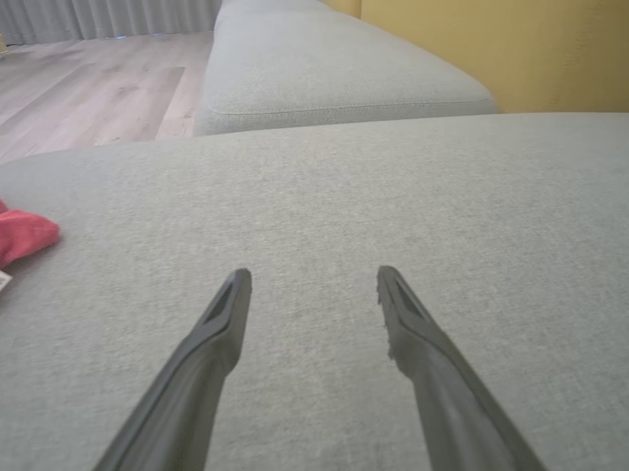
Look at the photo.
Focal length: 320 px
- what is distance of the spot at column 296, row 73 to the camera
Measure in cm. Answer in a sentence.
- The camera depth at the spot at column 296, row 73 is 57.2cm.
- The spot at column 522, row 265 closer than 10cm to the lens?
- Nope
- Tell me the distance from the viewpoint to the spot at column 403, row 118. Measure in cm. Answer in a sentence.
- The spot at column 403, row 118 is at a depth of 54.7cm.
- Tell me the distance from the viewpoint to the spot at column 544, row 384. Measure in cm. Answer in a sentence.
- The range from the camera to the spot at column 544, row 384 is 13.6cm.
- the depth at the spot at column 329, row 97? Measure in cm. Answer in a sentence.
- The spot at column 329, row 97 is at a depth of 53.3cm.
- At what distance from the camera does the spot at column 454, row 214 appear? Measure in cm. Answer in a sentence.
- The spot at column 454, row 214 appears at a camera distance of 21.9cm.
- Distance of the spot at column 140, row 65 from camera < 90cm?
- Nope
